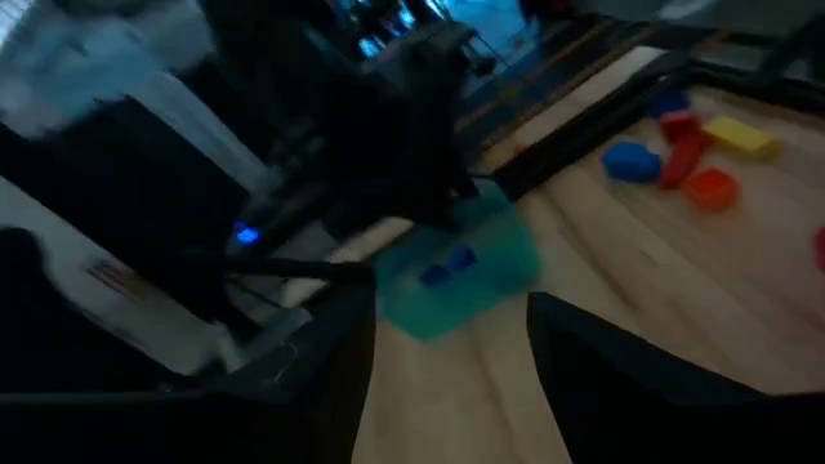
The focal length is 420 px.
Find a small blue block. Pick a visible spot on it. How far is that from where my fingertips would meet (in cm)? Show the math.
Where the fingertips would meet: at (456, 305), depth: about 10.9 cm
Small blue block: at (632, 163), depth: about 45.3 cm
Forward = object depth - fingertip depth = 45.3 - 10.9 = 34.4 cm
Right of the fingertips: about 22.6 cm
Down from the fingertips: about -9.6 cm
Total distance = sqrt(forward^2 + right^2 + down^2) = sqrt(34.4^2 + 22.6^2 + (-9.6)^2) = 42.3 cm
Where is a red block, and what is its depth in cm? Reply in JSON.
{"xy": [679, 121], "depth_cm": 45.3}
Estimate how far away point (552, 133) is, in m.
0.609
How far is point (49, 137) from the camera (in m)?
2.849
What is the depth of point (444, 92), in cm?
37.3
